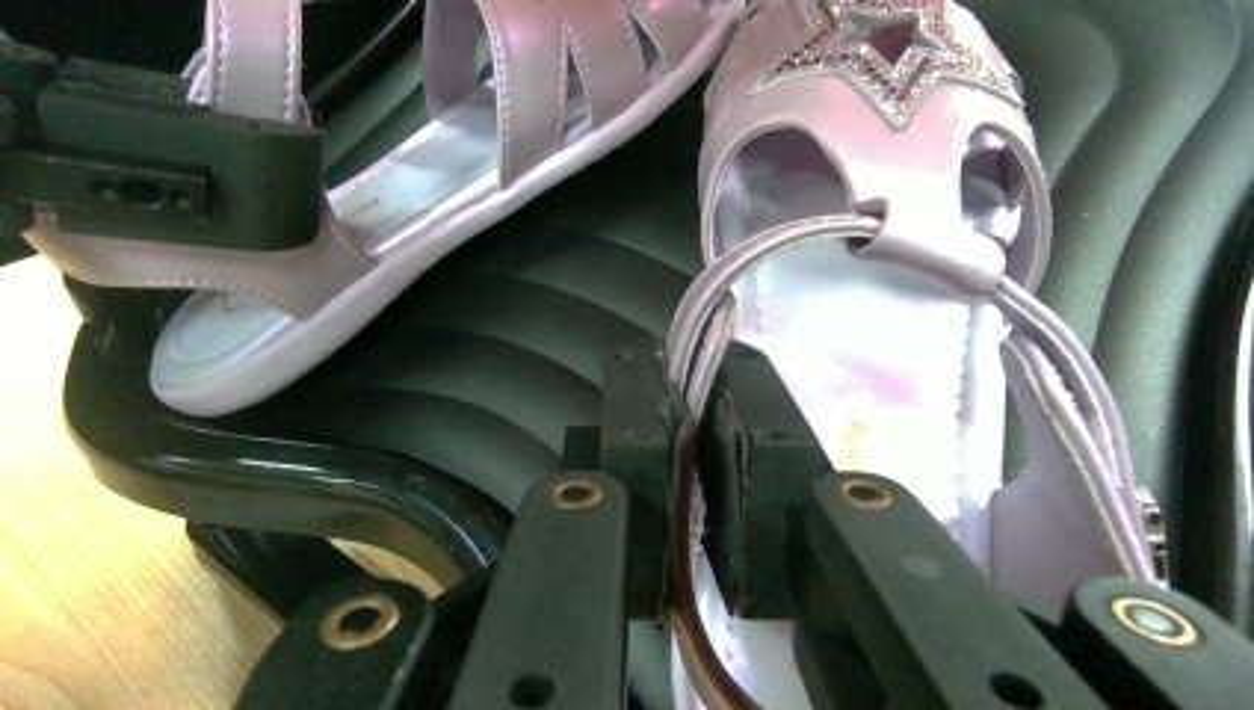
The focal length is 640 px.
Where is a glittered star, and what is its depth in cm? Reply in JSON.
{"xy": [882, 42], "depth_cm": 10.8}
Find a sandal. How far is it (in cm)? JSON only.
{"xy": [868, 152], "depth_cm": 9.4}
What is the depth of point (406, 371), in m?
0.163
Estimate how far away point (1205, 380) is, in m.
0.129
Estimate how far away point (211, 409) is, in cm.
15.6
